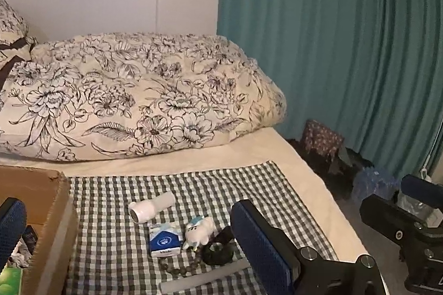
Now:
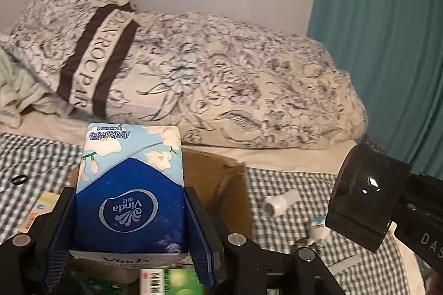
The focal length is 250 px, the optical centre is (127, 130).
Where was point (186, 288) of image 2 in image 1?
[6, 283]
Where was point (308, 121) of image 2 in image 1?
[194, 119]
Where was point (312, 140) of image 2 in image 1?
[205, 137]
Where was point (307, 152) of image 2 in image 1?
[203, 151]
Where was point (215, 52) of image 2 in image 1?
[88, 71]
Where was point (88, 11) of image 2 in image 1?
out of view
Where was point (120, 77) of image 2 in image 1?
out of view
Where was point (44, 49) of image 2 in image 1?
out of view
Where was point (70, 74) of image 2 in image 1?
out of view
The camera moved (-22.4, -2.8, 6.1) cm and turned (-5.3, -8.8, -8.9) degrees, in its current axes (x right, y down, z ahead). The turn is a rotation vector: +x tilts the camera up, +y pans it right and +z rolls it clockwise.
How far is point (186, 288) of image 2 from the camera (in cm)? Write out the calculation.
Same point in image 1: (6, 283)
Lens distortion: too large to triangulate
Estimated depth ≈ 25.1 cm
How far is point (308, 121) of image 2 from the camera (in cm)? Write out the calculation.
Same point in image 1: (194, 119)
Lens distortion: too large to triangulate
Estimated depth ≈ 57.6 cm
